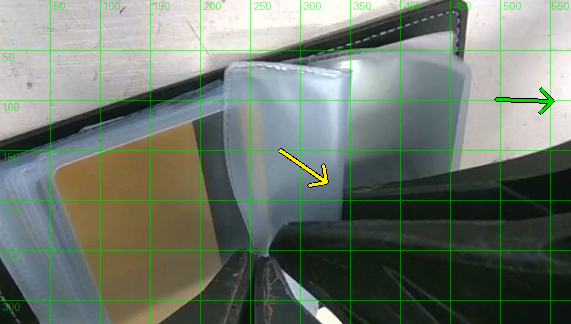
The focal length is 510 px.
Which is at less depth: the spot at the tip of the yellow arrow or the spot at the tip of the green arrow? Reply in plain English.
That's the spot at the tip of the yellow arrow.
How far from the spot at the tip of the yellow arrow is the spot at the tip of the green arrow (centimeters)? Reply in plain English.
Just about 12.7 cm.
